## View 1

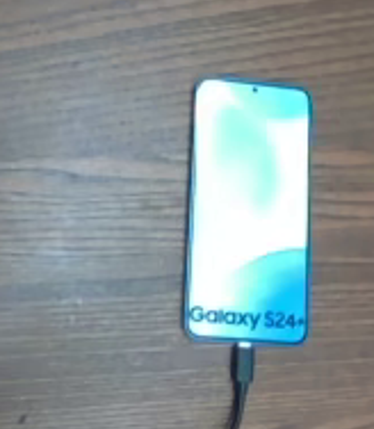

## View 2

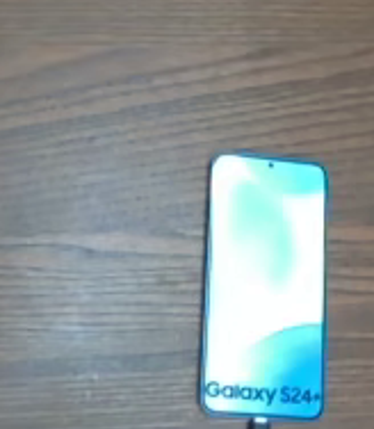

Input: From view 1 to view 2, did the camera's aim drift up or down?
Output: up
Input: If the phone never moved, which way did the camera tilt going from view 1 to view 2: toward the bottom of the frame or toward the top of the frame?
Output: toward the top of the frame
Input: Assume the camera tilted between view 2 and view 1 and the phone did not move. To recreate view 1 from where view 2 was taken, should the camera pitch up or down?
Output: down
